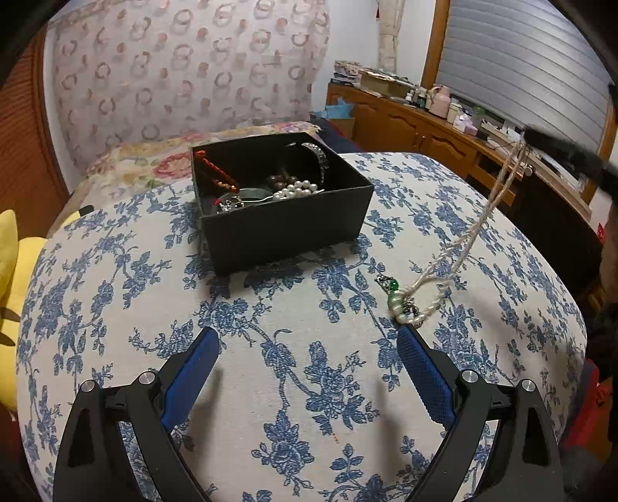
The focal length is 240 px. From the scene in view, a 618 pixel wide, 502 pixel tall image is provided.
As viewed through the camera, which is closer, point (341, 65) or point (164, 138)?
point (164, 138)

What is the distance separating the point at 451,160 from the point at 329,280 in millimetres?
1358

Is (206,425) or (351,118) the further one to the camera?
(351,118)

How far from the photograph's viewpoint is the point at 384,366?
0.14 meters

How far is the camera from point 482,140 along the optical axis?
1037 mm

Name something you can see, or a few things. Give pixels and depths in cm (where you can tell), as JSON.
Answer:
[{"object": "pearl necklace", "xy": [456, 263]}, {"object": "wooden sideboard", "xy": [425, 128], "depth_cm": 116.2}, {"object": "black open box", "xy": [286, 216], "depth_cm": 15.4}]

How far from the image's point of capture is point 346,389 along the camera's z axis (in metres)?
0.13

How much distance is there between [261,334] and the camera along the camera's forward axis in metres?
0.14

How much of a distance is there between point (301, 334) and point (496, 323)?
0.18m

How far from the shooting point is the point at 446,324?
161mm

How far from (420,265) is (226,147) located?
221 millimetres

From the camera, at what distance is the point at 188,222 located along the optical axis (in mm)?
206

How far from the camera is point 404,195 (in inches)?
11.10

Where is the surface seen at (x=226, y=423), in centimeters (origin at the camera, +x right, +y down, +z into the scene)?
(-4.5, 8.9, 10.4)

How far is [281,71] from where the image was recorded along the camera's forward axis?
1494 millimetres

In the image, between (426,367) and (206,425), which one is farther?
(206,425)

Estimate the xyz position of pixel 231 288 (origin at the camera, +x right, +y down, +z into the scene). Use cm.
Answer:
(-5.6, 1.8, 16.4)

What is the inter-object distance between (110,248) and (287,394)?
8.27 inches
